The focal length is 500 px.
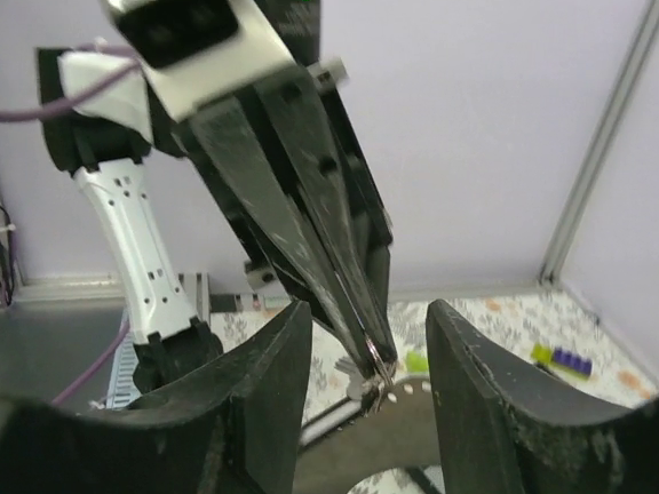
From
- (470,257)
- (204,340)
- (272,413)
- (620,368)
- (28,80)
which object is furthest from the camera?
(470,257)

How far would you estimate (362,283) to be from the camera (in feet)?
0.619

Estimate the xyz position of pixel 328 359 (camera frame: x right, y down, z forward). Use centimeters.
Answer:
(0.0, 17.0, 75.1)

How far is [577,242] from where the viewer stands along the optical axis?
0.992m

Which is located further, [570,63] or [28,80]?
[570,63]

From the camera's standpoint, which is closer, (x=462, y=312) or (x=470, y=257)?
(x=462, y=312)

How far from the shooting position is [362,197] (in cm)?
23.5

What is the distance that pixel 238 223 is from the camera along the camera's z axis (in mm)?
238

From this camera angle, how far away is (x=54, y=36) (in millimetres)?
656

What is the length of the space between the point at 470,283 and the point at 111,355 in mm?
673

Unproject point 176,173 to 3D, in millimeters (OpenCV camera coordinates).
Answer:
(-234, -114, 787)

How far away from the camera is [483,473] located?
0.072m

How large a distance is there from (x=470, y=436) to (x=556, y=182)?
38.45 inches

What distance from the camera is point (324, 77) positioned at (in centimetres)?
21.7

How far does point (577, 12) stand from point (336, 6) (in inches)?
15.73

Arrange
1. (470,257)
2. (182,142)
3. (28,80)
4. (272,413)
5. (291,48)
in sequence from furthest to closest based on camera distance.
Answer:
1. (470,257)
2. (28,80)
3. (291,48)
4. (182,142)
5. (272,413)

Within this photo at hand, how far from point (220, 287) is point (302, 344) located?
2.616ft

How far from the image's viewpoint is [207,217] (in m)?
0.839

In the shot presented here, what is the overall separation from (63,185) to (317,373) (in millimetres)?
464

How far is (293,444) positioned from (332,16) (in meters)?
0.704

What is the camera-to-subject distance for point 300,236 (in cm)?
19.5

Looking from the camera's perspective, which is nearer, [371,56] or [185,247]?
[371,56]

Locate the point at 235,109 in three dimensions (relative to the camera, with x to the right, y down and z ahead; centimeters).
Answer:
(-3.7, -5.4, 19.8)
